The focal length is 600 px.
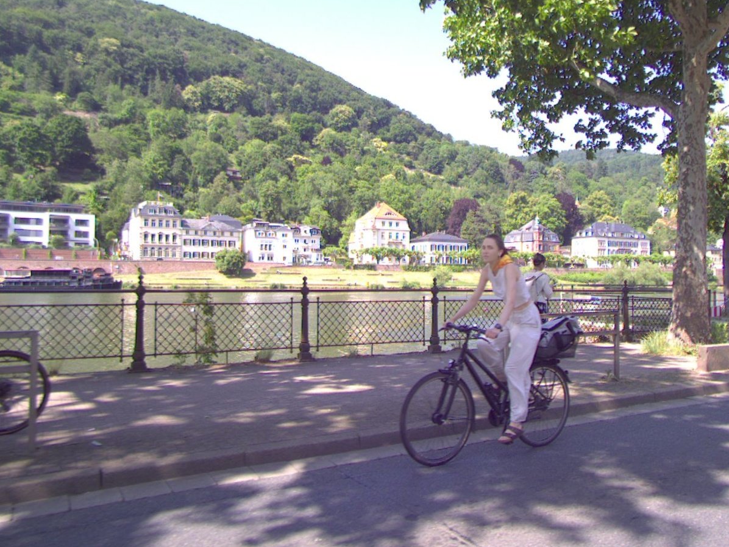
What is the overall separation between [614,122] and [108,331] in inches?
548

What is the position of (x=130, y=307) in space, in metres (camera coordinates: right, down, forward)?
(-3.28, 0.46, 8.53)

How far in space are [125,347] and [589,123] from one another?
13244 mm

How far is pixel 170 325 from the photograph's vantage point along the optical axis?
8862mm

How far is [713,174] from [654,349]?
1443 centimetres

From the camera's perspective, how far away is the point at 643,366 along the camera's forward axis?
26.4ft

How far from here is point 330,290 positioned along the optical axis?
987 centimetres

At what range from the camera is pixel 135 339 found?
8508 mm

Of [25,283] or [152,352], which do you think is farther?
[152,352]

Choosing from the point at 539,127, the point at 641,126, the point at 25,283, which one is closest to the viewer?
the point at 25,283

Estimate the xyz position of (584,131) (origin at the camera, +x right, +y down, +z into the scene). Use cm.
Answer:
(602, -373, 1617)

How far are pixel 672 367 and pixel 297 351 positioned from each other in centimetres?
542

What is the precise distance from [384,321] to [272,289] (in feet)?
6.79

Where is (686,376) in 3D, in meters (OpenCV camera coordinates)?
(4.10, 1.26, 7.54)

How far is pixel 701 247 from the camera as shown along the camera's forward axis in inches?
436

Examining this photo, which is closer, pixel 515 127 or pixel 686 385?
pixel 686 385

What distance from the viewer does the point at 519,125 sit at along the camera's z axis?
49.8 ft

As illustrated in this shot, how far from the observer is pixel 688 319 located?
35.2 feet

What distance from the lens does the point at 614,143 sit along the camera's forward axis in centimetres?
1596

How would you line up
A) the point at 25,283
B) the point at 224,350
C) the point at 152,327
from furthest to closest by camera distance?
the point at 224,350
the point at 152,327
the point at 25,283

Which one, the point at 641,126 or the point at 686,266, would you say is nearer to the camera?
the point at 686,266

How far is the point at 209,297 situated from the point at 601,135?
12.0 meters

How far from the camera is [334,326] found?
999 centimetres
